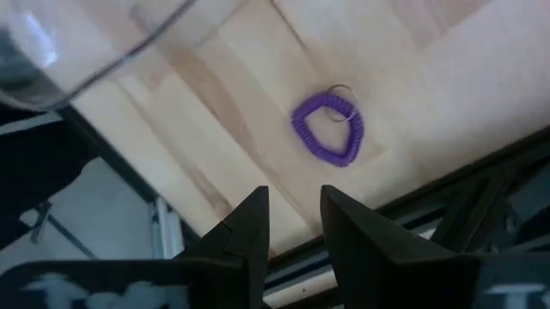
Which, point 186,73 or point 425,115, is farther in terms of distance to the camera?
point 186,73

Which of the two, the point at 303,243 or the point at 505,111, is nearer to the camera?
the point at 505,111

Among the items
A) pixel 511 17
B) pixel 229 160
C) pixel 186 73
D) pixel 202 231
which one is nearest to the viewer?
pixel 511 17

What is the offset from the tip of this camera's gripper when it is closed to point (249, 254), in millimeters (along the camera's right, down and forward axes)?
(-16, 3, -50)

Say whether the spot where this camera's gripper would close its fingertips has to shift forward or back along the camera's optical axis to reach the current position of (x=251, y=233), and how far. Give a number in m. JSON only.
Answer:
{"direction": "back", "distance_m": 0.042}

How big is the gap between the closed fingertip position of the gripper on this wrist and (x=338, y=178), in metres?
0.105

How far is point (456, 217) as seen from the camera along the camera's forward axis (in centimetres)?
15.3

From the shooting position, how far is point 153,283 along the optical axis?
3.5cm

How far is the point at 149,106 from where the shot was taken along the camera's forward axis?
21.8 cm

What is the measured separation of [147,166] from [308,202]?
14.3 cm

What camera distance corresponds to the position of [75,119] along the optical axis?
9.28 inches

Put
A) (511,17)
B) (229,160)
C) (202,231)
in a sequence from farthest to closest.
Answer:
(202,231), (229,160), (511,17)

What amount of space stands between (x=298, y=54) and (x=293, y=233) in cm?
14.6

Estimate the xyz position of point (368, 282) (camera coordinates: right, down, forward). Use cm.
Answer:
(2.3, 3.2, 6.8)

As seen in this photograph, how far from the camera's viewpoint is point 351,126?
0.617 ft

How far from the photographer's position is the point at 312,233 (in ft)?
0.771

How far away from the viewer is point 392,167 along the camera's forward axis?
0.639 ft

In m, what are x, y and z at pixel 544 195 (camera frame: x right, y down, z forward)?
(0.141, 0.022, 0.144)

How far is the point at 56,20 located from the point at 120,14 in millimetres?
56

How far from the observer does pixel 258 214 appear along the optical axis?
7.9 cm

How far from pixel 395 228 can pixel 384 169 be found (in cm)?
13.5

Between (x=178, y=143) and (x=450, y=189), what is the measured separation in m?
0.199

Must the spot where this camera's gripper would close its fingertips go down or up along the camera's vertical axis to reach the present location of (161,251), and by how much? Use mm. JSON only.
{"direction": "down", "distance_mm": 62}

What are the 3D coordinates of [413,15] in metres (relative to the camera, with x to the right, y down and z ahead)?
(0.078, -0.076, 0.154)

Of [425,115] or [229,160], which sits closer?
[425,115]

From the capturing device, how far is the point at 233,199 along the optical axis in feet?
0.785

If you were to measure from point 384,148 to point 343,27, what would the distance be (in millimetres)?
84
